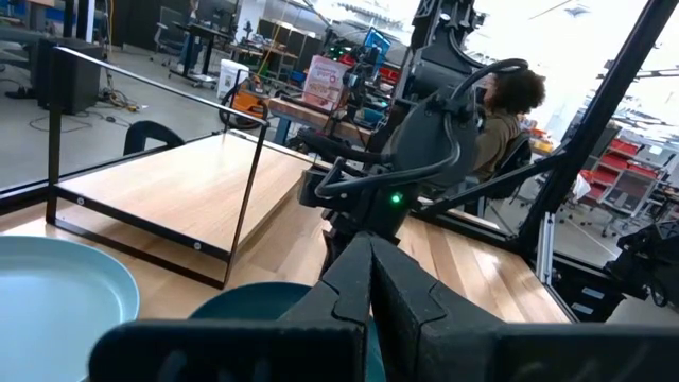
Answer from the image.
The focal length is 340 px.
**Question:** Please give the three-axis offset from the jaws to the mint plate @ x=53, y=302. Answer in meters. No need to be exact. Number only. Use signs: + is right and down and forward.
**Answer:** [-0.25, 0.12, 0.13]

